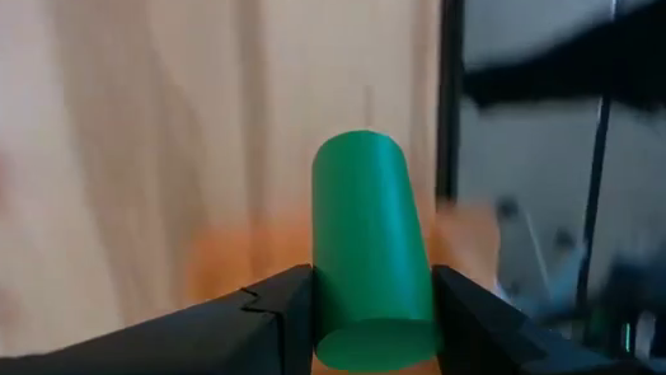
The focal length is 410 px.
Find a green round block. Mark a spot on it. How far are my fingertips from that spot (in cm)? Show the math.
Where the fingertips would meet: at (370, 288), depth ≈ 11.0 cm
Green round block: at (374, 280), depth ≈ 8.7 cm
Ahead = object depth − fingertip depth = 8.7 − 11.0 = -2.3 cm
Right of the fingertips ≈ -0.1 cm
Down from the fingertips ≈ -0.5 cm
Distance = √(ahead² + right² + down²) = √((-2.3)² + (-0.1)² + (-0.5)²) = 2.4 cm
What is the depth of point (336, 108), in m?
0.26
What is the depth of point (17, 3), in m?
0.19
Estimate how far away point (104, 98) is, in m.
0.21
